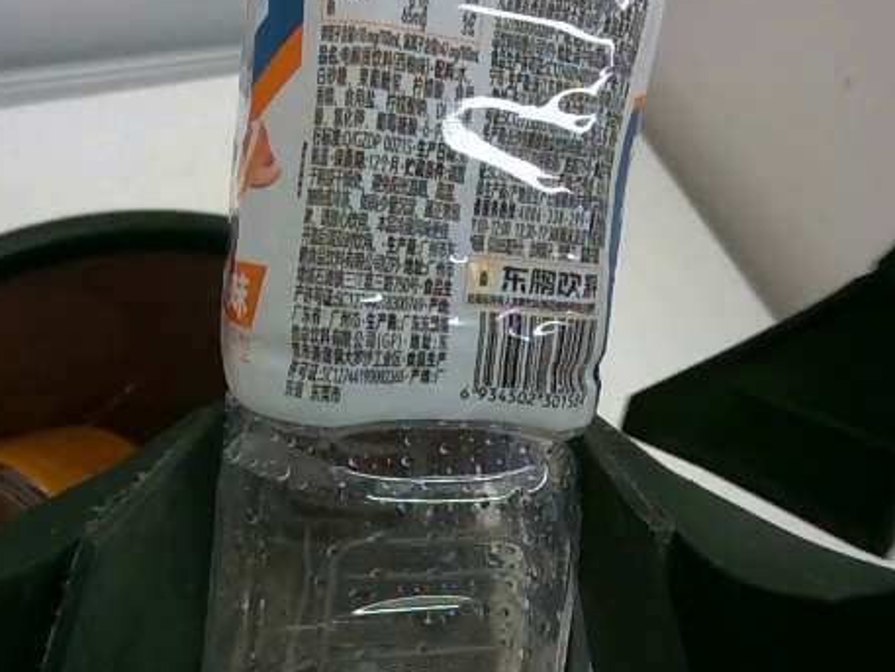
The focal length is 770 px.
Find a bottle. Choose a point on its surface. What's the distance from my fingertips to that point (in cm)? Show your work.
Where the fingertips would meet: pixel (399, 429), depth ≈ 14.9 cm
Bottle: pixel (455, 18), depth ≈ 10.8 cm
Ahead = object depth − fingertip depth = 10.8 − 14.9 = -4.1 cm
Right of the fingertips ≈ 1.0 cm
Down from the fingertips ≈ -6.3 cm
Total distance = √(ahead² + right² + down²) = √((-4.1)² + 1.0² + (-6.3)²) = 7.6 cm
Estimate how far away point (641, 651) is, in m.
0.094
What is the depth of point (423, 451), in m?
0.119
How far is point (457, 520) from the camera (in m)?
0.121
